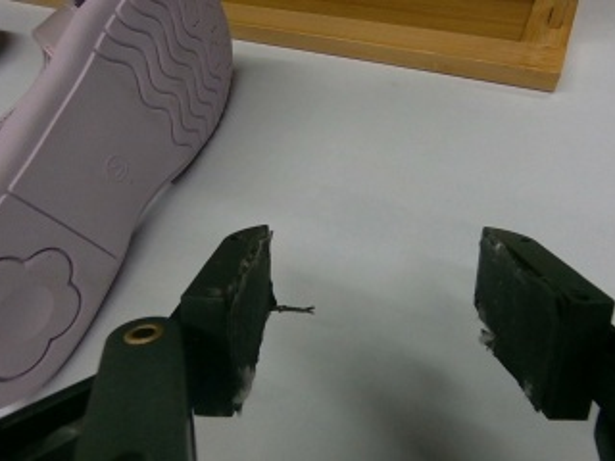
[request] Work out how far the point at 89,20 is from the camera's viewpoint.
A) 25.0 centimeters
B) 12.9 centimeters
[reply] B)
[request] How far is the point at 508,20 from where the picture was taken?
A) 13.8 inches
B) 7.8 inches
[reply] B)
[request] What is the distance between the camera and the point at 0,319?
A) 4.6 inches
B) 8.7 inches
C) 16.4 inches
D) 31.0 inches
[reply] A)
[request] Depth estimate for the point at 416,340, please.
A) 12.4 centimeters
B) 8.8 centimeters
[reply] A)
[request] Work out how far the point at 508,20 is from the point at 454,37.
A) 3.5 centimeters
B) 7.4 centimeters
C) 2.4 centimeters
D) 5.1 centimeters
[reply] A)
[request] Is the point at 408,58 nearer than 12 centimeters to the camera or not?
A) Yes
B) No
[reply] B)
